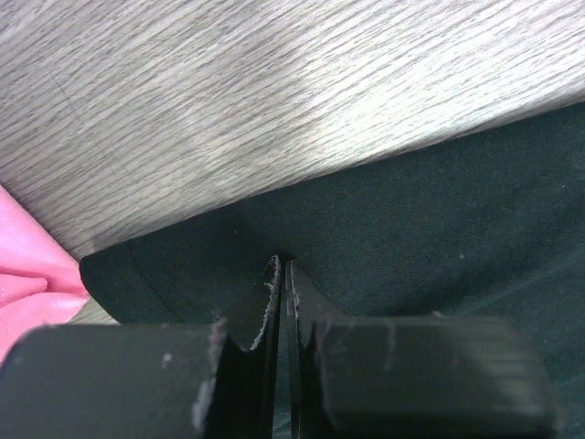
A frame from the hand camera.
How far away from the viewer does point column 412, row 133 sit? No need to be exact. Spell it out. thirteen centimetres
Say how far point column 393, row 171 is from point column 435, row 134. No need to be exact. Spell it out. two centimetres
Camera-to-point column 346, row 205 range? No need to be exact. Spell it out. fourteen centimetres
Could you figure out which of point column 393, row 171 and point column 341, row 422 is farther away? point column 393, row 171
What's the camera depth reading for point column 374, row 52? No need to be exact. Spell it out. twelve centimetres
